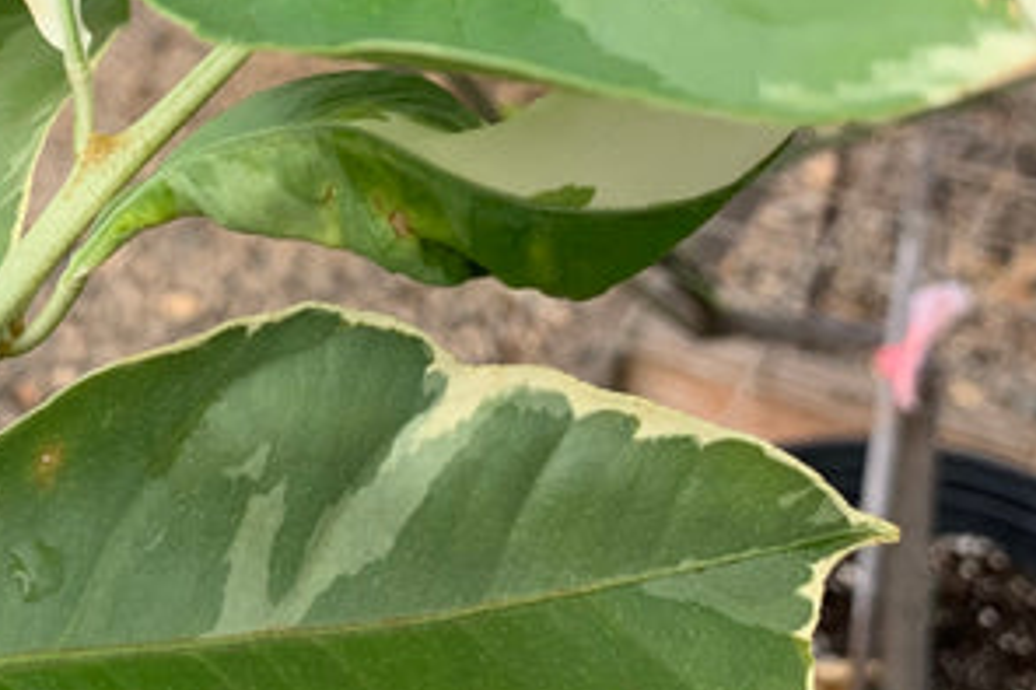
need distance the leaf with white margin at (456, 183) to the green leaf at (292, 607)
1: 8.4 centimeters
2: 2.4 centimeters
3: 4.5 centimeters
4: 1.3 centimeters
3
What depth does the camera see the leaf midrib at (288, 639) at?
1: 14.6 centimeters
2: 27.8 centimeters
2
